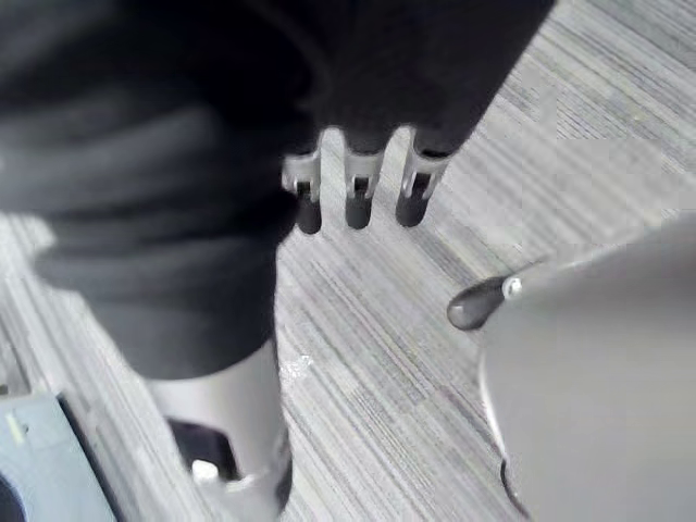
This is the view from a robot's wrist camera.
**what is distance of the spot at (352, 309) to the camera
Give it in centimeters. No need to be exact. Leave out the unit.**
59

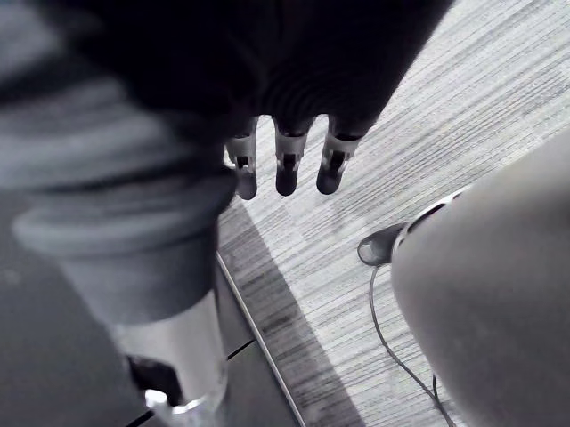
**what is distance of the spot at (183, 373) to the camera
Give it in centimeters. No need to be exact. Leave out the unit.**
7

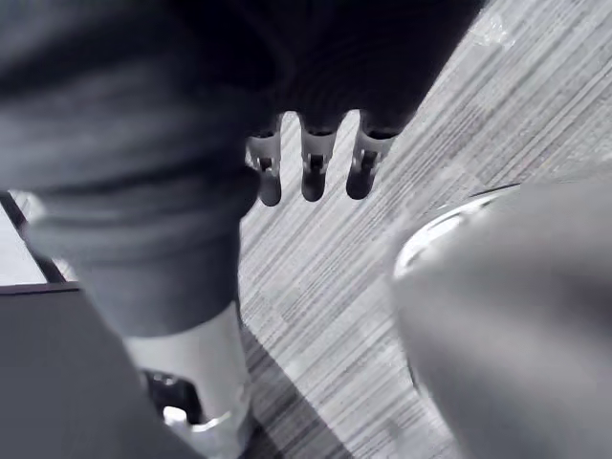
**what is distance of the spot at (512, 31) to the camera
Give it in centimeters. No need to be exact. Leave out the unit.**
45

